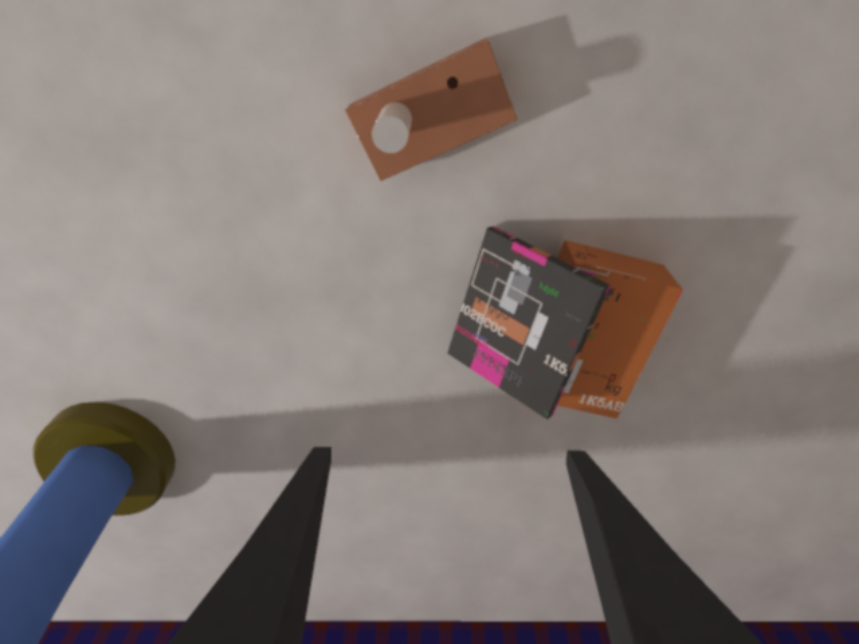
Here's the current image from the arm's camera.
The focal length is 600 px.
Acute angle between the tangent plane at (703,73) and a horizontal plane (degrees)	0
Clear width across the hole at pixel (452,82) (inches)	0.2
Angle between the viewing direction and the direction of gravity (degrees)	29
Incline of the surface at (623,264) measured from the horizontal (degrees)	90
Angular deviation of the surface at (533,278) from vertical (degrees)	51
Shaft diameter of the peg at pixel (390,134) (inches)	0.6
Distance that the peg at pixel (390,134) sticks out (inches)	1.4
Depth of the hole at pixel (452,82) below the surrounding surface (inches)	0.3
